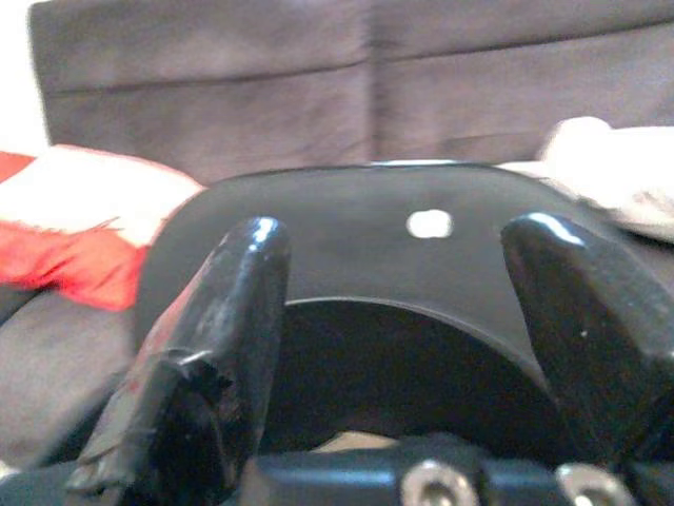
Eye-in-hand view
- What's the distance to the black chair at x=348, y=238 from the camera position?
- I'd estimate 12.5 inches.
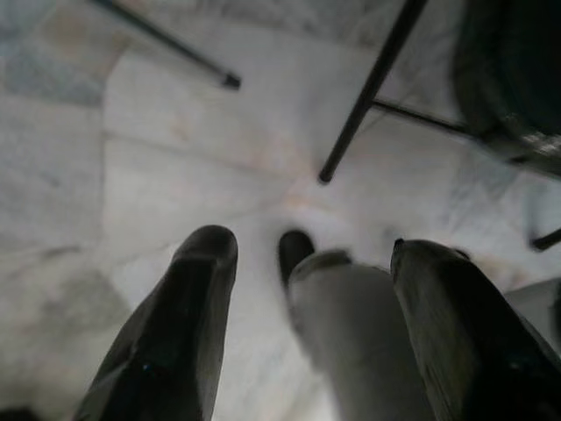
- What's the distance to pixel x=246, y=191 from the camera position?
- I'd estimate 25.5 inches.
